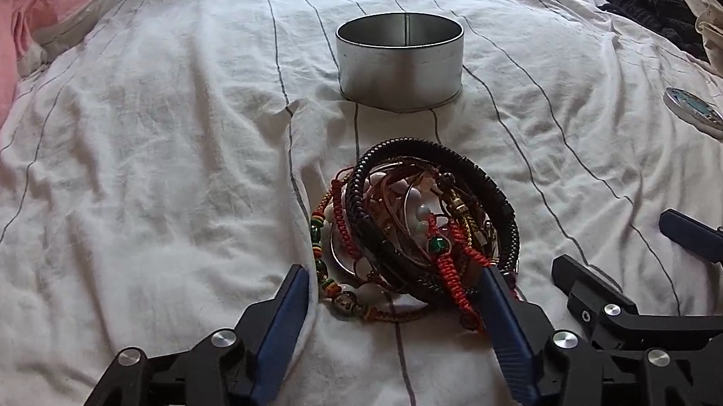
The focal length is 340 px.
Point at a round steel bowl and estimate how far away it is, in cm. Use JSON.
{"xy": [400, 62], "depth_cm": 21.7}
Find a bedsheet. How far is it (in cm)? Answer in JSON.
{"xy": [156, 177], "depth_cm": 16.3}
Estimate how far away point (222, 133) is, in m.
0.189
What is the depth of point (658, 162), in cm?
21.4
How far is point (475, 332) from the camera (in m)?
0.119
